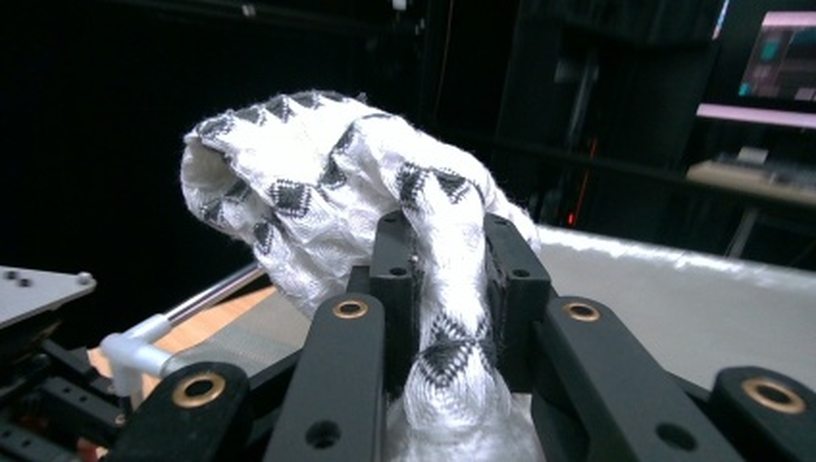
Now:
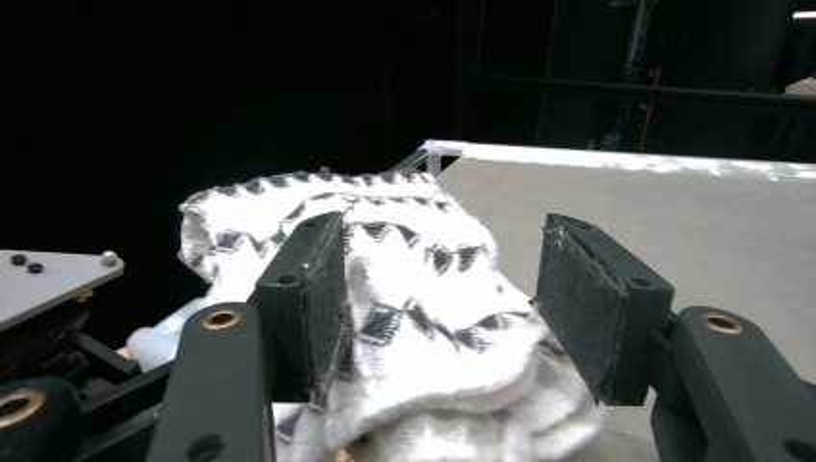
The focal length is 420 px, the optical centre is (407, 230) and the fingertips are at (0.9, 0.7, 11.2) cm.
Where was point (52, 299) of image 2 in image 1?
[37, 308]
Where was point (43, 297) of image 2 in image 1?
[29, 306]
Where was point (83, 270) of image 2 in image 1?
[62, 286]
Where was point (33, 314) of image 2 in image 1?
[21, 319]
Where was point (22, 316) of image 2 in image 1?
[14, 320]
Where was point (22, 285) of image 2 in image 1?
[11, 295]
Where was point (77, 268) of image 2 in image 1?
[57, 284]
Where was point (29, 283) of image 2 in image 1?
[18, 294]
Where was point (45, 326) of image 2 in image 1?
[27, 329]
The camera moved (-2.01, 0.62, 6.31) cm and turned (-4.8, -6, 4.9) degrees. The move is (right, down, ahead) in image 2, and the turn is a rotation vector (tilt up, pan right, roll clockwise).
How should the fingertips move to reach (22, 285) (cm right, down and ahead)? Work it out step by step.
Match in image 1: (11, 295)
Lens distortion: small
Without the rotation = (11, 295) rotated by (4.8, 6, -4.9) degrees = (95, 284)
Shift in x = 95 - 22 = 73 px
Pixels from centre = 95 - 407 = -312 px
Depth = (focal length · move right - pixels from centre · move ahead) / shift = (420 · (-2.01) - (-312) · 6.31) / 73 = (-844.2 - (-1968.72)) / 73 = 1124.52 / 73 = 15.4 cm
Right of the camera ≈ -14.3 cm
Down from the camera ≈ 2.1 cm
From the fingertips = (right, down, depth) - fingertips = (-14.3, 2.1, 15.4) - (0.9, 0.7, 11.2) = (-15.2, 1.4, 4.2) cm
Is that point where the fingertips would close? no
